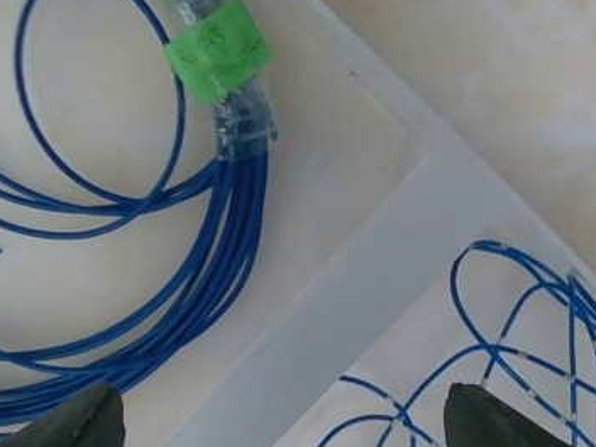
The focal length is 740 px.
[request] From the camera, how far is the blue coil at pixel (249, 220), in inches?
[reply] Close to 7.1 in.
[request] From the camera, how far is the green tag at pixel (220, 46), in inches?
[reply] Close to 6.2 in.
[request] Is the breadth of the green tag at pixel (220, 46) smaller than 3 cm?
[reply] Yes
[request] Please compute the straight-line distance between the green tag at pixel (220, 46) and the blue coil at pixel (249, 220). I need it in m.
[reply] Just about 0.042 m.
